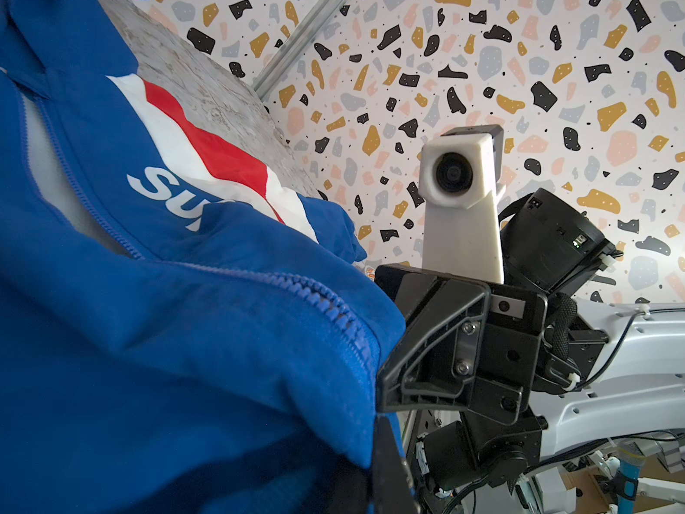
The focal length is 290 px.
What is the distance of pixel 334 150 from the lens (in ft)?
2.401

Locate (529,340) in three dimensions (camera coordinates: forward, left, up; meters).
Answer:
(0.145, -0.100, -0.042)

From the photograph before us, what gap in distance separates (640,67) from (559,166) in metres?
0.206

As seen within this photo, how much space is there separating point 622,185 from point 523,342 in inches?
24.93

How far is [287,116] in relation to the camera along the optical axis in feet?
2.513

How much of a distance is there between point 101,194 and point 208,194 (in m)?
0.073

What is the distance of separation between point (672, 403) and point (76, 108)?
0.567 m

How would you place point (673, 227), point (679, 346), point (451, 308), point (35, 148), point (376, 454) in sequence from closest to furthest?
point (376, 454) < point (451, 308) < point (35, 148) < point (679, 346) < point (673, 227)

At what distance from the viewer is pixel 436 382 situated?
14.9cm

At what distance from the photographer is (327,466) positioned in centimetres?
7.3

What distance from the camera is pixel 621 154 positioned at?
0.540m

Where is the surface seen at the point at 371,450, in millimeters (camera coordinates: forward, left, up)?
(74, -8, -48)

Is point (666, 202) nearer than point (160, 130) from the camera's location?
No

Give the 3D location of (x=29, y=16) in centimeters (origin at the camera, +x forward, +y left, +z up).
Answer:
(23.5, 22.1, 16.0)

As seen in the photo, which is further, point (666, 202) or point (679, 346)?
point (666, 202)

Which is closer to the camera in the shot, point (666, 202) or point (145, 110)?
point (145, 110)

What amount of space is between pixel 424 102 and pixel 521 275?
566 mm

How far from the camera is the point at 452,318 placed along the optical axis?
0.132 metres

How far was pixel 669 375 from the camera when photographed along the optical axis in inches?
10.66

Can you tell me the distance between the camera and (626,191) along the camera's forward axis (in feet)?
1.767

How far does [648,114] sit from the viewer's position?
1.718 feet

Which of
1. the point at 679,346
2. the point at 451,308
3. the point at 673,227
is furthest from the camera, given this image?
the point at 673,227

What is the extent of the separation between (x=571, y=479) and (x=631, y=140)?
0.733m
